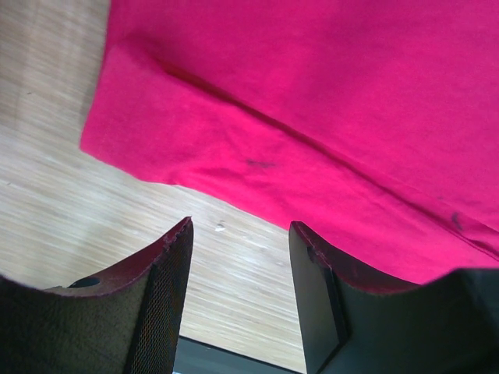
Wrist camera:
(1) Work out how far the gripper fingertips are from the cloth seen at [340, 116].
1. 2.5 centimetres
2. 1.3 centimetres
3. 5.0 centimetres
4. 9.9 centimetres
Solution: 4
